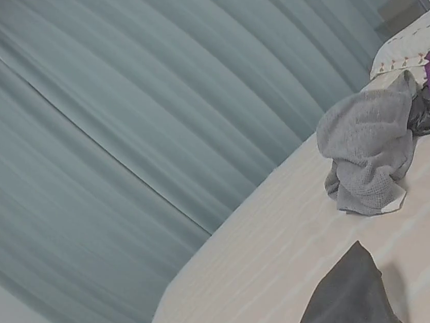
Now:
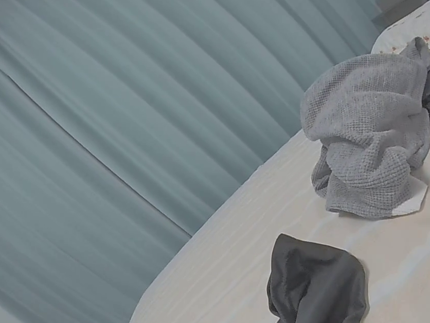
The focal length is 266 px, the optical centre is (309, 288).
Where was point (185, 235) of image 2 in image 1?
[204, 232]
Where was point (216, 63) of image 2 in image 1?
[229, 73]
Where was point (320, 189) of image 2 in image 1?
[332, 193]
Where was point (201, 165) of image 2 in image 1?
[218, 167]
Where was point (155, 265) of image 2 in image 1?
[176, 261]
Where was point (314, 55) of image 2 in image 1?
[320, 63]
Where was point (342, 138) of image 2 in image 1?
[347, 160]
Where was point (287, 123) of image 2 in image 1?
[296, 127]
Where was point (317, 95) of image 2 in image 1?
[328, 124]
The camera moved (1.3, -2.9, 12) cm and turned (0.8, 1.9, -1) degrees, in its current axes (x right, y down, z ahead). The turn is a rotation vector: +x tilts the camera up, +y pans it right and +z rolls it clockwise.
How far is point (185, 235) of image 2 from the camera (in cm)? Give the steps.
In image 1: (204, 232)
Lens distortion: too large to triangulate
Depth by eye ≈ 144.8 cm
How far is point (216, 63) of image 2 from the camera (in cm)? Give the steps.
In image 1: (229, 73)
Lens distortion: too large to triangulate
Depth by eye ≈ 98.4 cm
